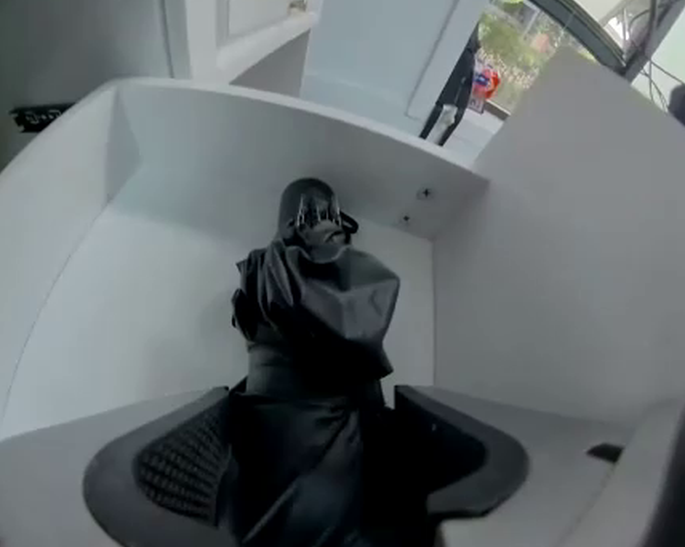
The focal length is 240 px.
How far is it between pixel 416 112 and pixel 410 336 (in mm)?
1014

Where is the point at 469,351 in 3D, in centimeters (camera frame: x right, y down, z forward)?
(8.0, 4.8, 14.0)

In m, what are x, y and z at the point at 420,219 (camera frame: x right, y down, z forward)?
(0.066, -0.045, 0.200)

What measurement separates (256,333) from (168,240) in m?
0.124

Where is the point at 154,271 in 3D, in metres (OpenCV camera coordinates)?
(-0.129, -0.001, 0.139)

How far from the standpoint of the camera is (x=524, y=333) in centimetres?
10.6

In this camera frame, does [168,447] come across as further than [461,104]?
No

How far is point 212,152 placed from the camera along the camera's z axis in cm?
15.9

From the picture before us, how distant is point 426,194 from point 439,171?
0.022 metres

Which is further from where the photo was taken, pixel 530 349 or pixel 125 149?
pixel 125 149

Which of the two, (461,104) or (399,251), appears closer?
(399,251)

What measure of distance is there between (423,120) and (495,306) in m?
1.030

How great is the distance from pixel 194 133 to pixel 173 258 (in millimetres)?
96

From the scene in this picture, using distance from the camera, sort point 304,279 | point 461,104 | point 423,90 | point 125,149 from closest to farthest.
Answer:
point 304,279 < point 125,149 < point 423,90 < point 461,104

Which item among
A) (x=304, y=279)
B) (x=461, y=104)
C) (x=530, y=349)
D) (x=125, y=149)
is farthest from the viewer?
(x=461, y=104)

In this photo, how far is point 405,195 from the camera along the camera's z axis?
0.182 m

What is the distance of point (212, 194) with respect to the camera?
6.86 inches

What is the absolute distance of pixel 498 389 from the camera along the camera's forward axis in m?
0.112

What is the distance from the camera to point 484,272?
0.478 feet

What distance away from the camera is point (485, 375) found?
0.123 m

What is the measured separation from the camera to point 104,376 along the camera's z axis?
0.102 metres

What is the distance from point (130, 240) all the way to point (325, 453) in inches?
7.41

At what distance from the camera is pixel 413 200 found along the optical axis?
184 millimetres
